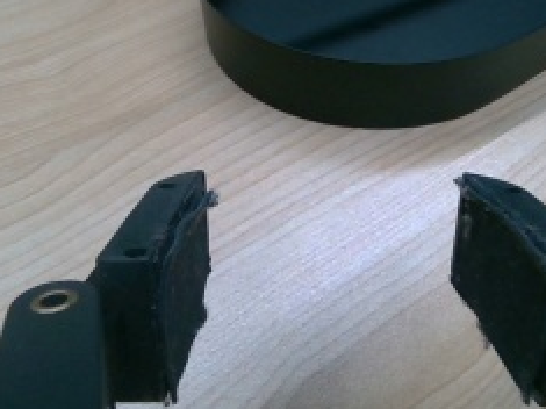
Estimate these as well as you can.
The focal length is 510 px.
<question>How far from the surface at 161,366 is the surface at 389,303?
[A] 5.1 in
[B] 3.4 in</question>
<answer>[B]</answer>
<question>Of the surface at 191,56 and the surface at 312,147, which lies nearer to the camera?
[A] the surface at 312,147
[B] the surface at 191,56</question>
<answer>[A]</answer>
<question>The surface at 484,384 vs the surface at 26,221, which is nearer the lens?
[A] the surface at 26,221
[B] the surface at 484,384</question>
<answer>[B]</answer>
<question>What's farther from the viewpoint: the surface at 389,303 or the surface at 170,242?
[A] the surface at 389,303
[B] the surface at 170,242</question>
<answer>[A]</answer>
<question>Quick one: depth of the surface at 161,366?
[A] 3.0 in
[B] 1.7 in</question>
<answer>[A]</answer>
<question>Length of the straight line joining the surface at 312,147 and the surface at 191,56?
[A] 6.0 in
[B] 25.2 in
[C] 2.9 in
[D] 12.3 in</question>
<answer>[C]</answer>
